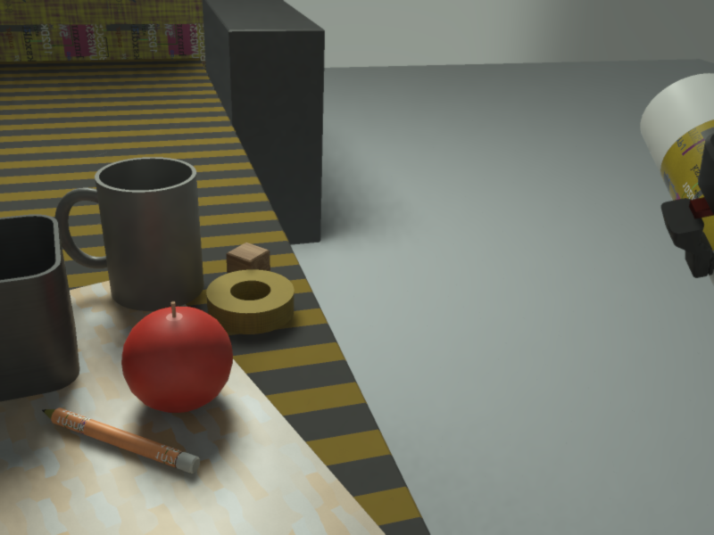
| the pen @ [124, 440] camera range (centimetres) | 42 |
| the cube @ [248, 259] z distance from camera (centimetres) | 59 |
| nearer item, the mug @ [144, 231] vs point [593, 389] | mug @ [144, 231] |
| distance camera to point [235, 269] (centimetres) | 60 |
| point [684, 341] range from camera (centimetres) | 200 |
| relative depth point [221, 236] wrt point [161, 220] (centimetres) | 16 |
